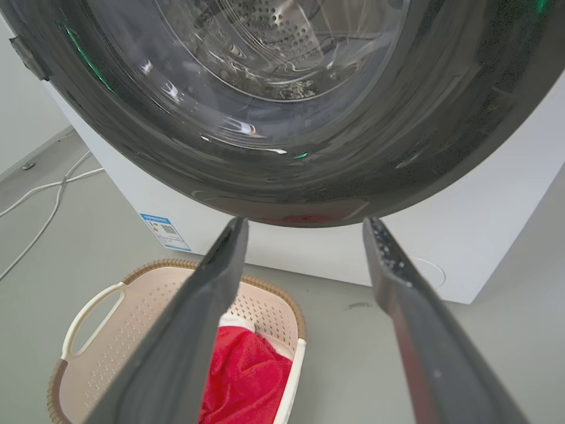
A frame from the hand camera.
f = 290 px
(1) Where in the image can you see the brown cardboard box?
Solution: No brown cardboard box in this image
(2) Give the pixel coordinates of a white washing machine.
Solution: (485, 224)
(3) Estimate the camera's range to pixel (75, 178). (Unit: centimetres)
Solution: About 106.1 centimeters
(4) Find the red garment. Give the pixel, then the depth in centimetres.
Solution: (242, 371), 42.5 centimeters
